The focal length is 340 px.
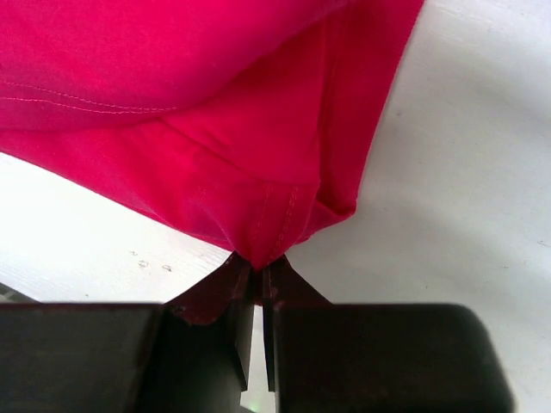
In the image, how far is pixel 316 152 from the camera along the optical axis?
121 millimetres

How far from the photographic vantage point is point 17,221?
0.220 metres

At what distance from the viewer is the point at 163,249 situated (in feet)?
0.597

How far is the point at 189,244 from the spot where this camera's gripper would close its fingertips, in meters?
0.045

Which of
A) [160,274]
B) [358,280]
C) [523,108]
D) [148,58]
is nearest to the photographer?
[523,108]

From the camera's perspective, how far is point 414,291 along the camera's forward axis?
0.139 m

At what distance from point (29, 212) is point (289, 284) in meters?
0.197

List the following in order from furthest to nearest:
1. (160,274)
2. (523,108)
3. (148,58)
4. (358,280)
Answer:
(160,274), (358,280), (148,58), (523,108)

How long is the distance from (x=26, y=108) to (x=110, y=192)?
0.164 ft

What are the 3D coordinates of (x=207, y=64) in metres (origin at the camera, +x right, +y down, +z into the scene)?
(-0.023, -0.049, 0.111)

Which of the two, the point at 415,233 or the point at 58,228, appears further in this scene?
the point at 58,228

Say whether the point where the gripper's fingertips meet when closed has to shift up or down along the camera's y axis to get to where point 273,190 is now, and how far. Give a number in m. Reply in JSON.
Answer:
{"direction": "up", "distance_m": 0.025}

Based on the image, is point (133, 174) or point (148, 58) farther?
point (133, 174)

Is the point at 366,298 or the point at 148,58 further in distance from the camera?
the point at 366,298

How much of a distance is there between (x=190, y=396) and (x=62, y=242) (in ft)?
0.671

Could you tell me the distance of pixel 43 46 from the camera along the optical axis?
0.422 feet

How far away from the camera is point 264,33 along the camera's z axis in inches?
4.00

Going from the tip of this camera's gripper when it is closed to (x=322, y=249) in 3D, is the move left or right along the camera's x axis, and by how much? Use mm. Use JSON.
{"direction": "right", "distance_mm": 26}

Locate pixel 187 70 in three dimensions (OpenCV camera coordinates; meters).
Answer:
(-0.030, -0.048, 0.114)

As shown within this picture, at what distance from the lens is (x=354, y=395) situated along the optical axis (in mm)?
29

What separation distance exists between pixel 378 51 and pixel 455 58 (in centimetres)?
2.3

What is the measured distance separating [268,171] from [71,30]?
0.088 metres

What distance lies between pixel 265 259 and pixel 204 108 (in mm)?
61

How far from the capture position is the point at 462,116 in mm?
97

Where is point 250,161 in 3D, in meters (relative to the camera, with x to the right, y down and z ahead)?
(-0.010, -0.019, 0.128)

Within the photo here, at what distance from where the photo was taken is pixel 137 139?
5.59 inches

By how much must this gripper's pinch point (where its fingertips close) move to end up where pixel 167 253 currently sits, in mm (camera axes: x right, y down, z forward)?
(-52, 6, 33)
